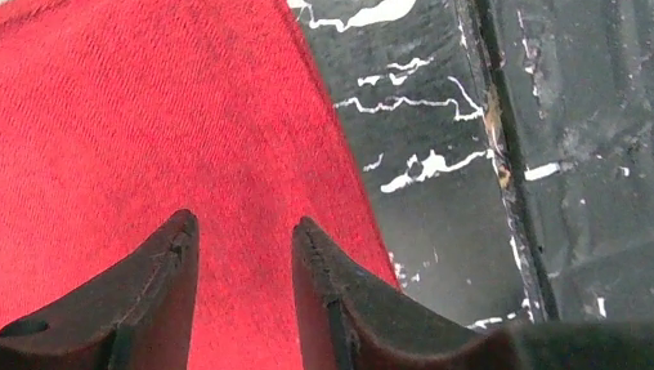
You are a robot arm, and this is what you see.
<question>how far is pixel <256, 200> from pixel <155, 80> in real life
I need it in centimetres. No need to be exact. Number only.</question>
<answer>6</answer>
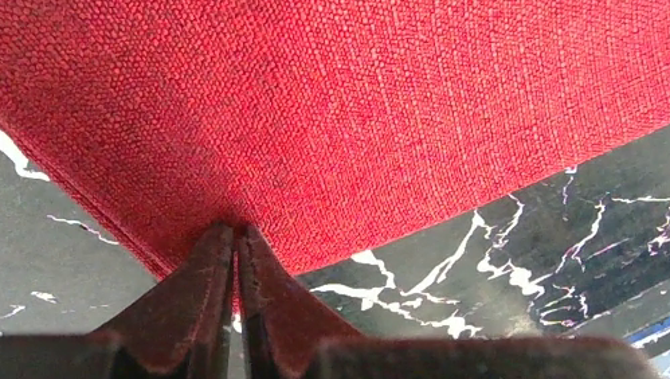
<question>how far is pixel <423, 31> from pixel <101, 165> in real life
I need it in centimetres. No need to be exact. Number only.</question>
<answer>7</answer>
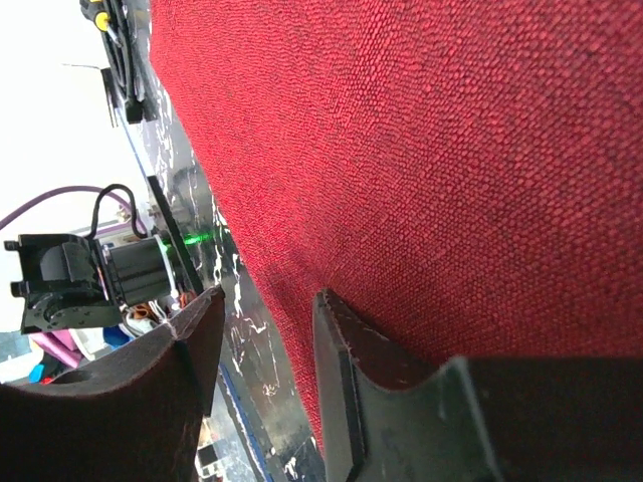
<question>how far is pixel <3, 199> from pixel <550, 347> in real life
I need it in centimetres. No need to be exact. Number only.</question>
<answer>74</answer>
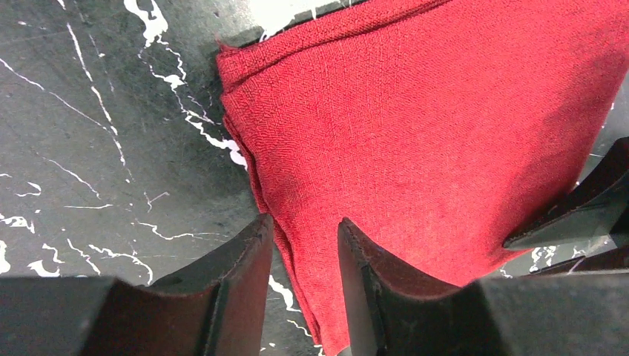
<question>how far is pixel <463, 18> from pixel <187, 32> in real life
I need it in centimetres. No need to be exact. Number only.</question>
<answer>12</answer>
